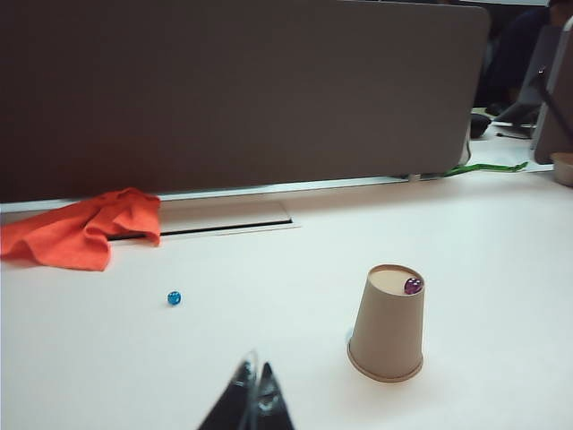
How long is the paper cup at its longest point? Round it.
It's about 11 centimetres long.
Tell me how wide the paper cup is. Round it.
I'd put it at 6 centimetres.
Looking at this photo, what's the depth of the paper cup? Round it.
It's about 37 centimetres away.
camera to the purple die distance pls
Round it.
37 centimetres or so.
